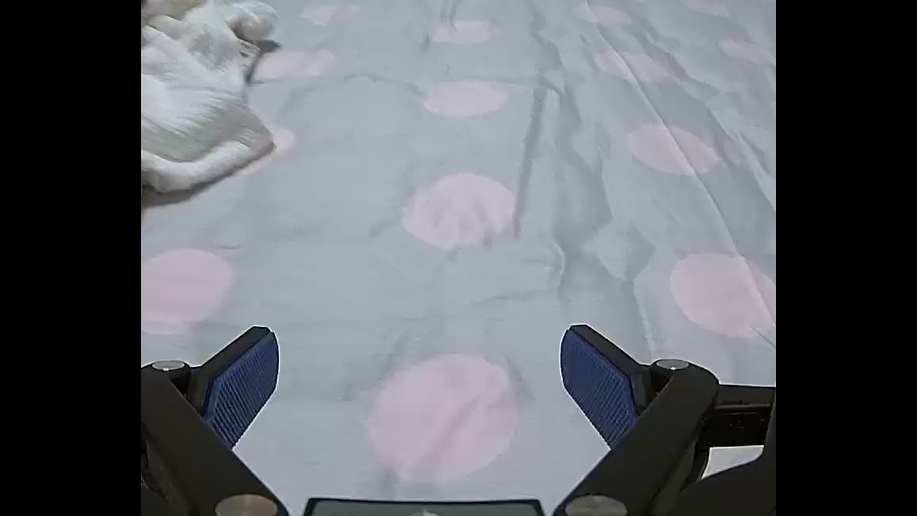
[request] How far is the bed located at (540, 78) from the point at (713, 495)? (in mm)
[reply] 498
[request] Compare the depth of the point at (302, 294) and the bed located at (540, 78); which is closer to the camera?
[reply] point at (302, 294)
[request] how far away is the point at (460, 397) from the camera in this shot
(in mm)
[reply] 285
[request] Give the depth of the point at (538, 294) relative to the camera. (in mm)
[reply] 331
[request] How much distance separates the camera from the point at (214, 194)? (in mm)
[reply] 392
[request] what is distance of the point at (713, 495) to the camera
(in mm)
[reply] 62
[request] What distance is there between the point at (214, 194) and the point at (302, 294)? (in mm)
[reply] 121
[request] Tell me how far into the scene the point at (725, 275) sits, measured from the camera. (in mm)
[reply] 337
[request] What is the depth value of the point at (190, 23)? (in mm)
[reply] 414
